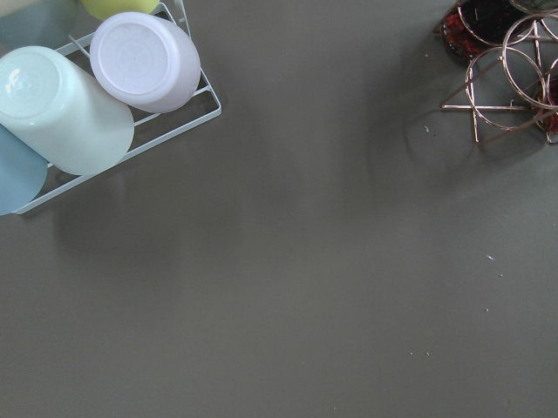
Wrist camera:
the spot at column 527, row 255 distance to camera:
44.5 cm.
lens-to-spot at column 452, row 139 distance:
45.2 cm.
sensor-to-spot at column 502, row 98 distance:
46.4 cm.
sensor-to-spot at column 20, row 200 distance:
30.8 cm.
the spot at column 424, row 330 depth from viewpoint:
42.4 cm.
camera range to the spot at column 297, row 272:
41.7 cm.
